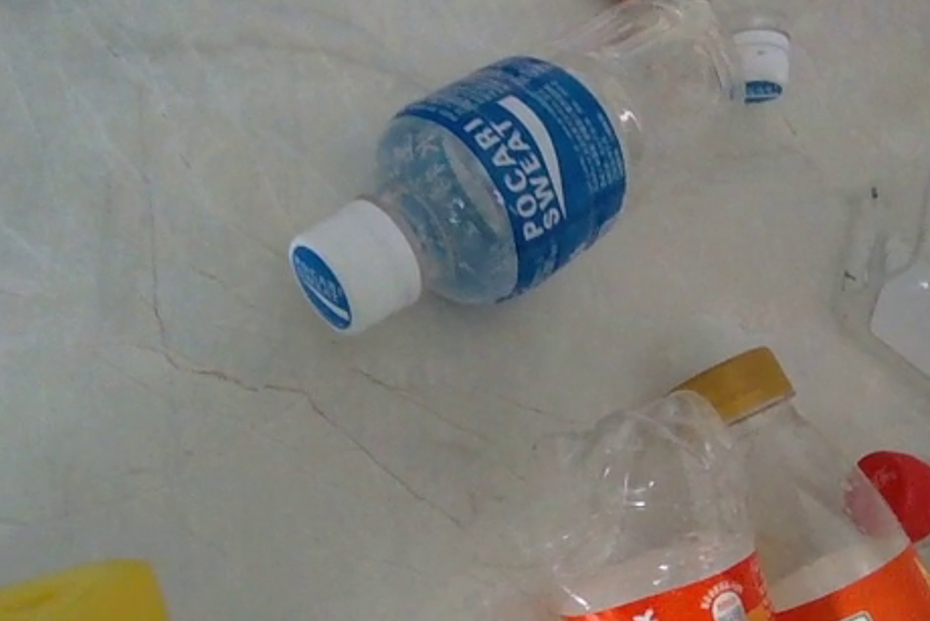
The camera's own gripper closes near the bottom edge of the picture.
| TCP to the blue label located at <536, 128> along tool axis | 0.144 metres |
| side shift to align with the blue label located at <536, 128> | 0.005 metres left |
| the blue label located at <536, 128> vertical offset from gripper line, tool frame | 0.021 metres up |
